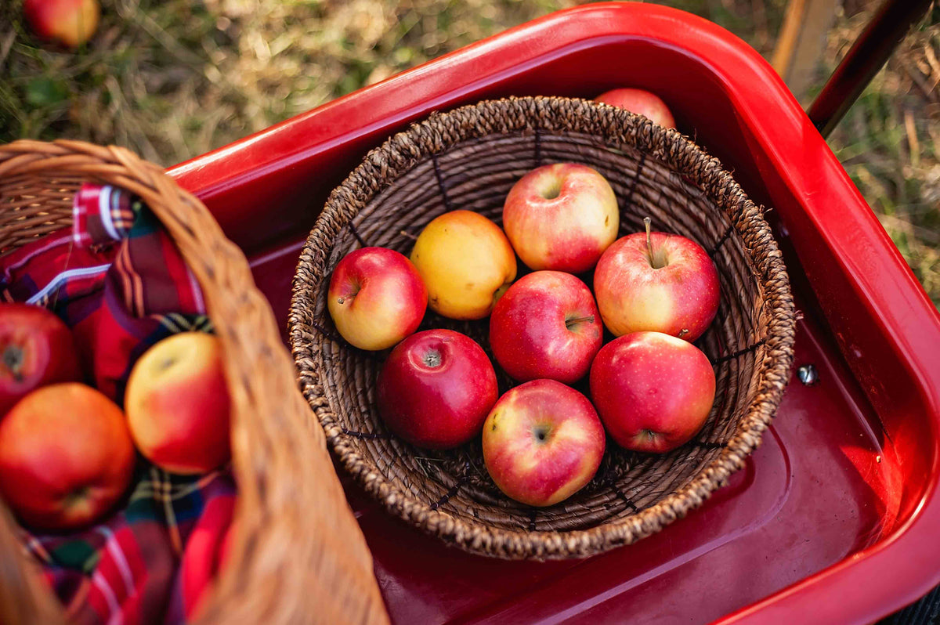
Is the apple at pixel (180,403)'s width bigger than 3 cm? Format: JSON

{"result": true}

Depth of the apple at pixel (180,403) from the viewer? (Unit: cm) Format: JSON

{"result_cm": 42.5}

